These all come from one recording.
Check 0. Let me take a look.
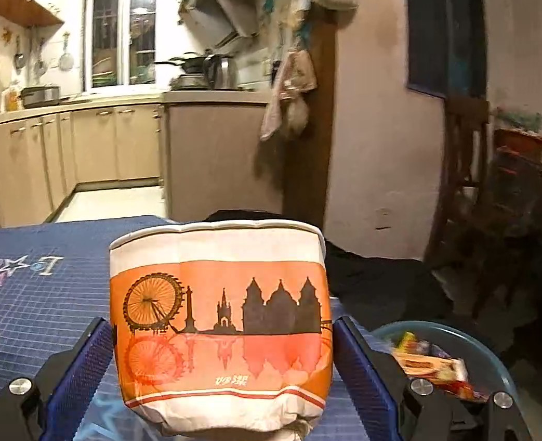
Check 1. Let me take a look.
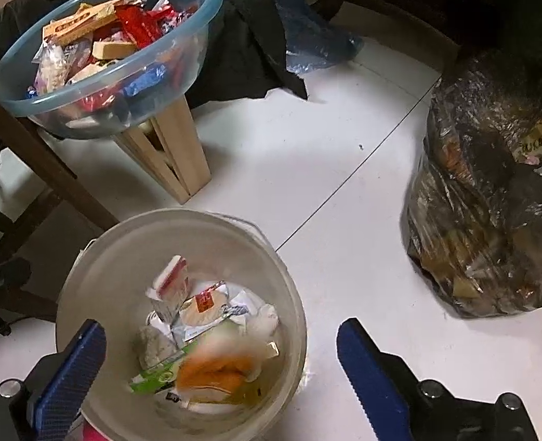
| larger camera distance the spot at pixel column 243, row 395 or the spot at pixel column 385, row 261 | spot at pixel column 385, row 261 |
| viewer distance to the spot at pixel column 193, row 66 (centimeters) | 37 |
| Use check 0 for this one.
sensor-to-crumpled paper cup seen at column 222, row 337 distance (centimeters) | 10 |
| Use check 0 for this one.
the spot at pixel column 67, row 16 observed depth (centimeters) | 216 |
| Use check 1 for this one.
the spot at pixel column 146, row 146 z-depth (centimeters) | 45 |
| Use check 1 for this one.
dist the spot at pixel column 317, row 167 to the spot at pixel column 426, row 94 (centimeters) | 41 |
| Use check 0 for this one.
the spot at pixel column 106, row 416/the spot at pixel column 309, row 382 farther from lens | spot at pixel column 106, row 416 |
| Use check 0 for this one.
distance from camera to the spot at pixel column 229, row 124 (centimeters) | 127 |
